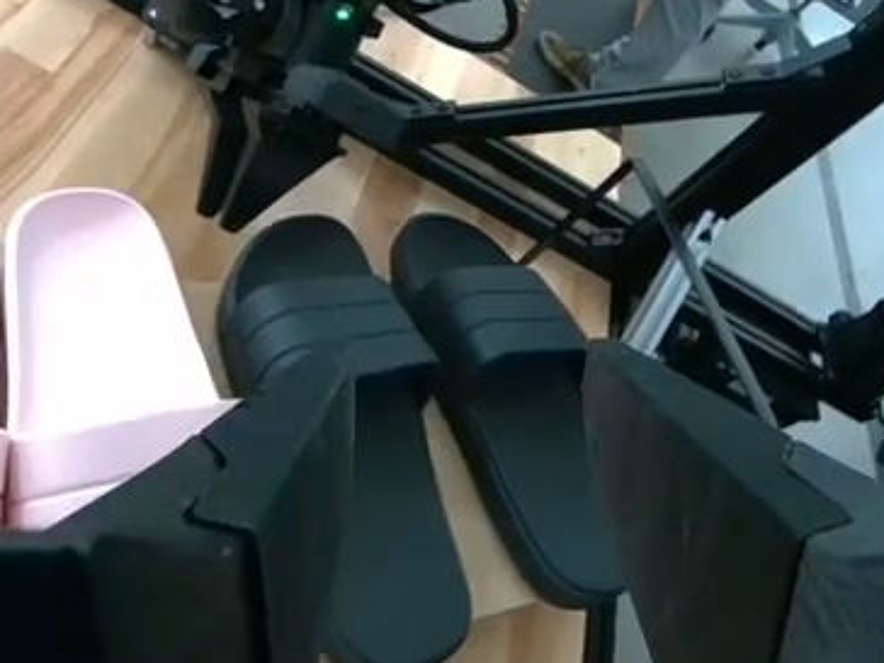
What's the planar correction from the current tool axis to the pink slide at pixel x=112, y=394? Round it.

left 6 inches, down 5 inches

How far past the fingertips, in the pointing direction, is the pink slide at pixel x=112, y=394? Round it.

8 inches

